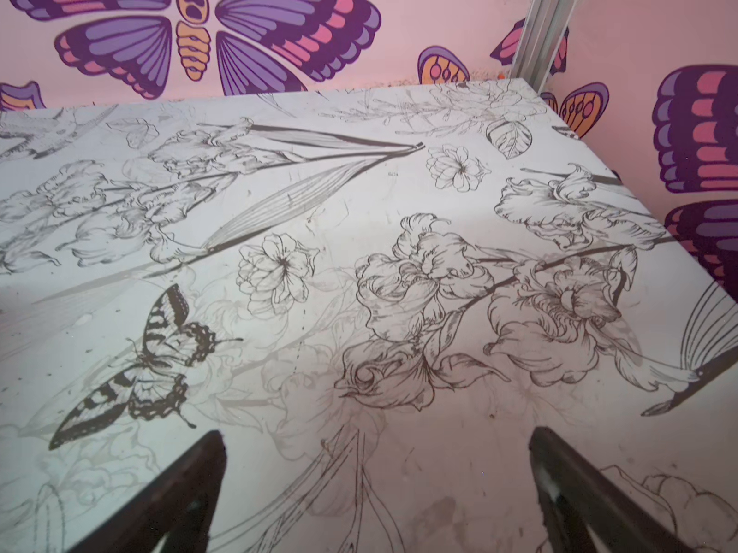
Of the two, the spot at pixel (710, 213) and the spot at pixel (331, 351), the farther is the spot at pixel (710, 213).
Of the two, the spot at pixel (82, 257) and the spot at pixel (446, 63), the farther is the spot at pixel (446, 63).
Of the two, the spot at pixel (184, 128) and the spot at pixel (690, 438), the farther is the spot at pixel (184, 128).
From where the picture was taken, the spot at pixel (334, 419) is about 15.8 cm away.
The spot at pixel (446, 63) lies at a distance from the spot at pixel (710, 213) of about 31.5 cm.
A straight line from the spot at pixel (334, 419) to the spot at pixel (82, 257) would be 20.6 cm long.
